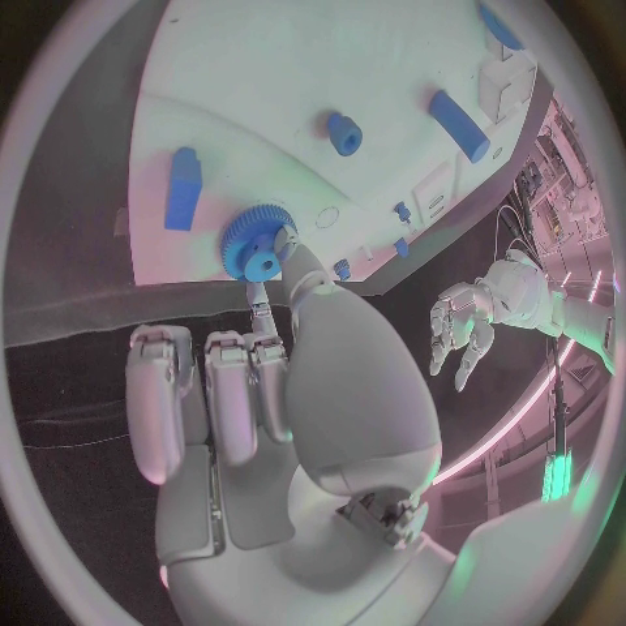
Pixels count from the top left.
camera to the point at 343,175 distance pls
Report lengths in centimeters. 10.0
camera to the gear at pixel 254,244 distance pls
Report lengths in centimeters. 11.5
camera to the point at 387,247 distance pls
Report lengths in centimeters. 28.6
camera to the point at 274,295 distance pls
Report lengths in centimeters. 25.3
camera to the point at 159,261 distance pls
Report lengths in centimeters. 9.8
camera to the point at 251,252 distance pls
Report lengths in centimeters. 11.5
